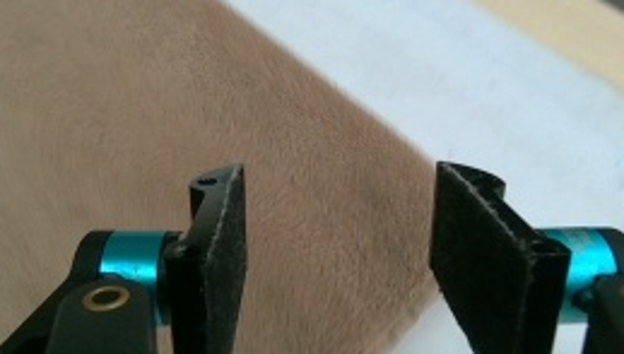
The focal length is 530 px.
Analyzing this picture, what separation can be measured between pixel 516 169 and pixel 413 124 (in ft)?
0.165

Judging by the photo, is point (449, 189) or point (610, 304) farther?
point (449, 189)

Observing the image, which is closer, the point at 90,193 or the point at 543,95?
the point at 90,193

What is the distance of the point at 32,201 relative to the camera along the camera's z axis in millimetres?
216

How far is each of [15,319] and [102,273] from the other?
0.148 m

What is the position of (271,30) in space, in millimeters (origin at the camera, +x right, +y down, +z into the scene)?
(-22, -76, 273)

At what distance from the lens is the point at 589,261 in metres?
0.078

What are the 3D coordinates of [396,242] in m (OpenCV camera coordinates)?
(0.034, 0.027, 0.218)

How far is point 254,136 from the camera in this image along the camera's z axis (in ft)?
0.784

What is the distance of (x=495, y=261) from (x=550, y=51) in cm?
22.8

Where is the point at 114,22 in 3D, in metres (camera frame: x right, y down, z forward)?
(-0.104, -0.081, 0.270)

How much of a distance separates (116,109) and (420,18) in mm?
164

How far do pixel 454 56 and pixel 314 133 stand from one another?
87mm

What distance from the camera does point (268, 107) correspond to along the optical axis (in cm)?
24.8

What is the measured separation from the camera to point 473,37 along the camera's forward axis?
279 mm

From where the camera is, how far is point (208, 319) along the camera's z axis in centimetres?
7.3

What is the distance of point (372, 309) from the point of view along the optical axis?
0.666 feet

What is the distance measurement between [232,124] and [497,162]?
0.399 ft

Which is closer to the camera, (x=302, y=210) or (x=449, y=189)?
(x=449, y=189)

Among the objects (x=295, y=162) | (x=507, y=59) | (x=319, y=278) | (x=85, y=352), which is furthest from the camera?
(x=507, y=59)

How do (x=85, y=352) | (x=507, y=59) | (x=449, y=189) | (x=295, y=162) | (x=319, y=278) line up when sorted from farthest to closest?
(x=507, y=59) > (x=295, y=162) > (x=319, y=278) > (x=449, y=189) > (x=85, y=352)

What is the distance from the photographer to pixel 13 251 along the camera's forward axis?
205 millimetres

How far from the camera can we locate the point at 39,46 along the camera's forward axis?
25.9cm
